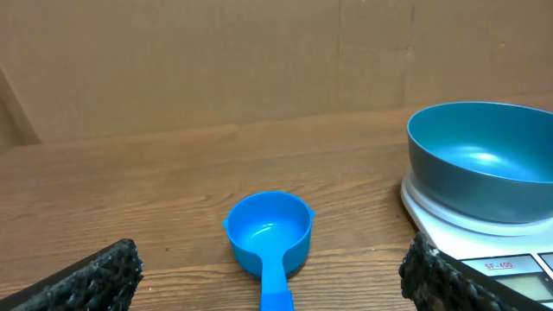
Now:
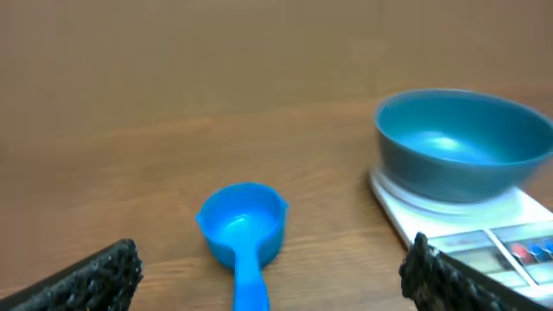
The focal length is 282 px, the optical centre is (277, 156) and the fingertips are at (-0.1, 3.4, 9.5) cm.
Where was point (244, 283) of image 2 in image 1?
[269, 293]
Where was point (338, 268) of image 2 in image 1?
[366, 284]
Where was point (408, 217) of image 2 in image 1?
[443, 234]
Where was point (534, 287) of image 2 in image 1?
out of view
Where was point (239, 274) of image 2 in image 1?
[265, 283]
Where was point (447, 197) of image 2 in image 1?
[487, 216]
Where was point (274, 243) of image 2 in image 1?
[301, 254]
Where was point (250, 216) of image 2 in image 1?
[276, 225]
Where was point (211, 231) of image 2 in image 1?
[237, 238]
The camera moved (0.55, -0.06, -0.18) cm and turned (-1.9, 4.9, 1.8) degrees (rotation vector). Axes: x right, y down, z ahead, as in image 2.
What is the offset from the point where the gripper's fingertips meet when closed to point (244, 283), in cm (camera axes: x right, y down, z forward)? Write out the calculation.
Same point in image 1: (269, 293)
Lens distortion: small
Corrected for the turn = (269, 293) rotated by (1.9, -4.9, -1.8) degrees = (249, 283)
Shift in x = 249 - 244 = 5 px, too small to triangulate
Depth by eye ≈ 22.1 cm
Right of the camera ≈ -2.7 cm
Down from the camera ≈ 10.1 cm
Offset = (right, down, depth) - fingertips = (-2.7, 10.1, 22.1) - (-0.1, 3.4, 9.5) = (-2.6, 6.7, 12.6) cm
Would the fingertips close on that exact spot? no
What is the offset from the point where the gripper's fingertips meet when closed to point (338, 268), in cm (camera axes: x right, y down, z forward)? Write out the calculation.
Same point in image 1: (366, 284)
Lens distortion: small
Corrected for the turn = (366, 284) rotated by (1.9, -4.9, -1.8) degrees = (343, 268)
Shift in x = 343 - 338 = 5 px, too small to triangulate
Depth by eye ≈ 27.7 cm
Right of the camera = (x - centre x) * depth / focal length = (338 - 277) * 27.7 / 282 = 6.0 cm
Down from the camera = (y - centre y) * depth / focal length = (268 - 156) * 27.7 / 282 = 11.0 cm
Offset = (right, down, depth) - fingertips = (6.0, 11.0, 27.7) - (-0.1, 3.4, 9.5) = (6.1, 7.6, 18.2) cm
Would the fingertips close on that exact spot? no
